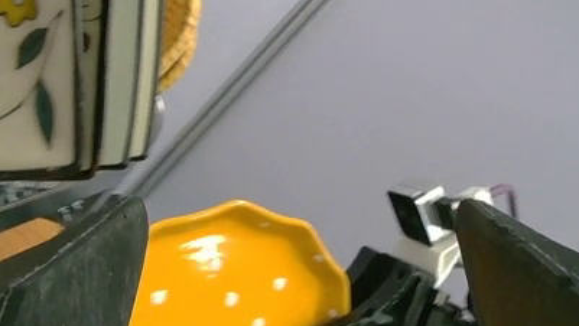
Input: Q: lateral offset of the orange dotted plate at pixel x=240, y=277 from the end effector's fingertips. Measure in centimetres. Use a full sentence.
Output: The lateral move that lines the hand up with the orange dotted plate at pixel x=240, y=277 is 4.2cm to the left.
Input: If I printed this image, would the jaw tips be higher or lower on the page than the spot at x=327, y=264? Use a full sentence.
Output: In the image, the jaw tips appear higher than the spot at x=327, y=264.
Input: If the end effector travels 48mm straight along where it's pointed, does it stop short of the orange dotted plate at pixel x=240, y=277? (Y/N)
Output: Y
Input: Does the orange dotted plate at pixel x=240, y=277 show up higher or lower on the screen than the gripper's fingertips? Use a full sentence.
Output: The orange dotted plate at pixel x=240, y=277 is lower in the frame.
